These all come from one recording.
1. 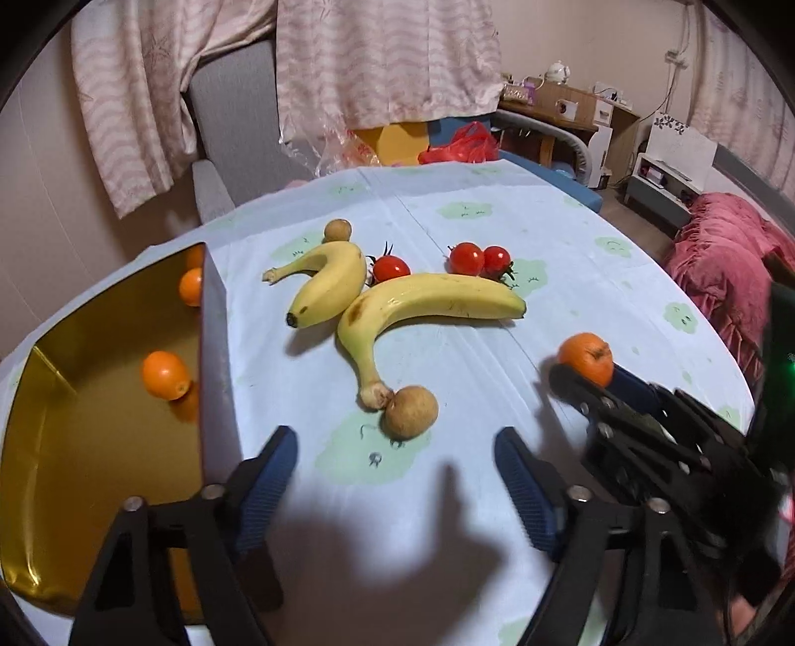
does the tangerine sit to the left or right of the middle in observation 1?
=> right
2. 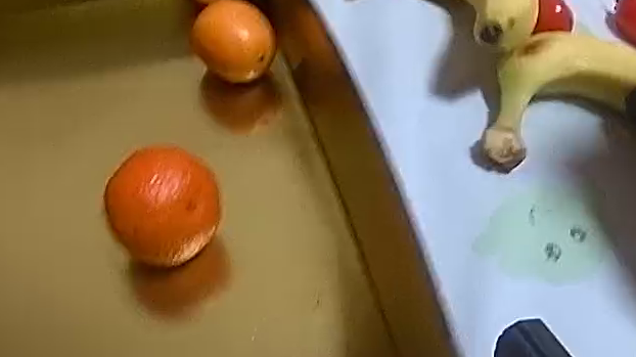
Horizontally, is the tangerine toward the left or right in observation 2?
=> left
